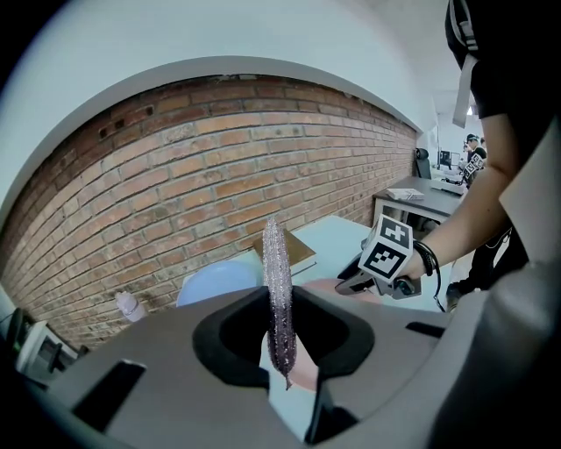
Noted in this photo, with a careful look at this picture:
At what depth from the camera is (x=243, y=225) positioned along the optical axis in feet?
1.717

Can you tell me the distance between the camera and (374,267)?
0.185m

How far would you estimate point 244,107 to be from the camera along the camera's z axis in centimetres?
39.5

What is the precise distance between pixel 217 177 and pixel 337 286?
0.493m

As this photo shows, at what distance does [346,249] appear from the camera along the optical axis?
460 millimetres

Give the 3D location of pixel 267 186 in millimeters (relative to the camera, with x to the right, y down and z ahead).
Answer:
(-48, -147, 527)

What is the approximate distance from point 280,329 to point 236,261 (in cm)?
39.5

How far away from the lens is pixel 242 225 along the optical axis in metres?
0.521

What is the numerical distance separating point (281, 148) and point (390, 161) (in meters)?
1.226

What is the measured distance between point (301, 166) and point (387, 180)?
1075 millimetres

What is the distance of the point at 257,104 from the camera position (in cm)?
41.0

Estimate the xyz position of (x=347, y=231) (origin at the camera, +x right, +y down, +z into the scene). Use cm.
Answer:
(30.9, 3.9, 56.5)

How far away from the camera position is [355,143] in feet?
2.322

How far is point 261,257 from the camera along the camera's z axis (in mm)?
446

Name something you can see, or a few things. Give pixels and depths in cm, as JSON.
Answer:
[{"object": "scrubber", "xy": [278, 281], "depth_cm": 9.5}]

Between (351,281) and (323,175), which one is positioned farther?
(323,175)

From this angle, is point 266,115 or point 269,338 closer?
point 269,338

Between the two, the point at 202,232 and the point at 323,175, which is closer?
the point at 202,232
